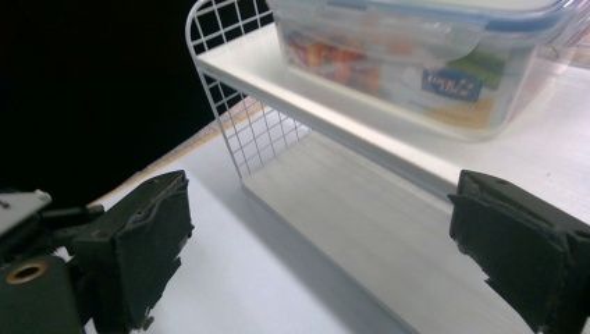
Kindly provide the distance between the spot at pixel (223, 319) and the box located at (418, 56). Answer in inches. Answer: 12.1 inches.
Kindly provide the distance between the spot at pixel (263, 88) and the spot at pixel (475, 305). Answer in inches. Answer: 10.7 inches.
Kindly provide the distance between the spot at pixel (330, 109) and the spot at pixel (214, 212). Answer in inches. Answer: 10.9 inches.
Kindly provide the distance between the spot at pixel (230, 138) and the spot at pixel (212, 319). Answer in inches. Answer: 12.4 inches.
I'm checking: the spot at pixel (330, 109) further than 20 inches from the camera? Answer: No.
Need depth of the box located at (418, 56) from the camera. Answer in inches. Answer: 6.2 inches.
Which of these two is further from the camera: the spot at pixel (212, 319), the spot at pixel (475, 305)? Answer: The spot at pixel (212, 319).
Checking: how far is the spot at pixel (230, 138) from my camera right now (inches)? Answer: 21.6 inches.
